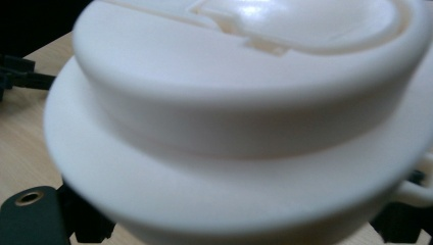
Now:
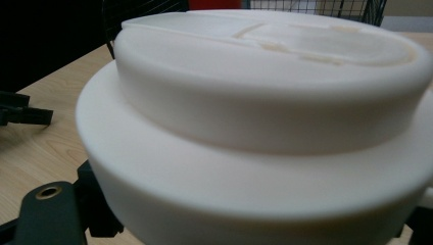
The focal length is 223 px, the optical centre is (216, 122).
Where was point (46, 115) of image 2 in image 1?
[50, 81]
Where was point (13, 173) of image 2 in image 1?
[21, 134]
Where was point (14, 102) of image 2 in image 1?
[20, 67]
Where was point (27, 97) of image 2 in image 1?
[32, 62]
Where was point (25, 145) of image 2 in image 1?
[31, 109]
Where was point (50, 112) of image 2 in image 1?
[54, 78]
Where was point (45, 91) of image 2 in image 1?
[51, 57]
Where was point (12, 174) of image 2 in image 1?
[20, 135]
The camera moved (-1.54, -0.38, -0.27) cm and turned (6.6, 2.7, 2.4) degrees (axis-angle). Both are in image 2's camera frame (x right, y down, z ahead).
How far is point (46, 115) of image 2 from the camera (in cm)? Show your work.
In image 1: (50, 81)
Lens distortion: small
Without the rotation = (50, 81) rotated by (-6.6, -2.7, -2.4) degrees = (34, 113)
Disparity in x = 34 - 46 = -12 px
Pixels from centre = 34 - 216 = -182 px
Depth = (focal length * move right - pixels from centre * move ahead) / disparity = (223 * (-1.54) - (-182) * (-0.27)) / (-12) = (-343.42 - 49.14) / (-12) = -392.56 / (-12) = 32.7 cm
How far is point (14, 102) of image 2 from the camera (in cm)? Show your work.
In image 1: (20, 67)
Lens distortion: small
Without the rotation = (20, 67) rotated by (-6.6, -2.7, -2.4) degrees = (3, 100)
Disparity in x = 3 - 14 = -11 px
Pixels from centre = 3 - 216 = -213 px
Depth = (focal length * move right - pixels from centre * move ahead) / disparity = (223 * (-1.54) - (-213) * (-0.27)) / (-11) = (-343.42 - 57.51) / (-11) = -400.93 / (-11) = 36.4 cm
